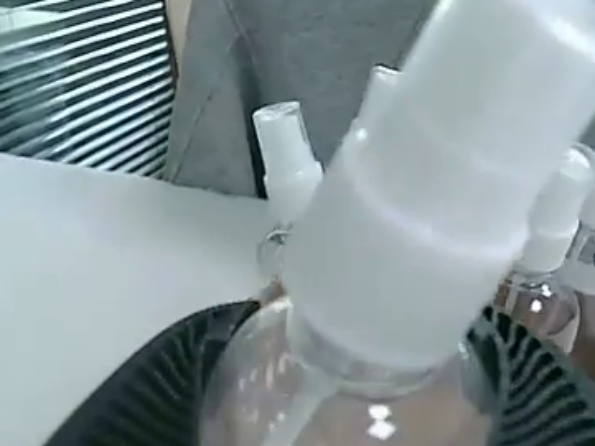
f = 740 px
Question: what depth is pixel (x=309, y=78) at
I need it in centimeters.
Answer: 49 centimeters

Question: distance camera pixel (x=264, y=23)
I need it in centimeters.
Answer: 49 centimeters

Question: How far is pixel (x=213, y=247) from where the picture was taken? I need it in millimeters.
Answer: 500 millimeters

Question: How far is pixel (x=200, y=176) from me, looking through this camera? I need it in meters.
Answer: 0.57 meters

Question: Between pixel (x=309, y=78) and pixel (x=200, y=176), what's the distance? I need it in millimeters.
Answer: 131 millimeters

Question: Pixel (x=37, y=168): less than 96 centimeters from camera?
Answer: yes

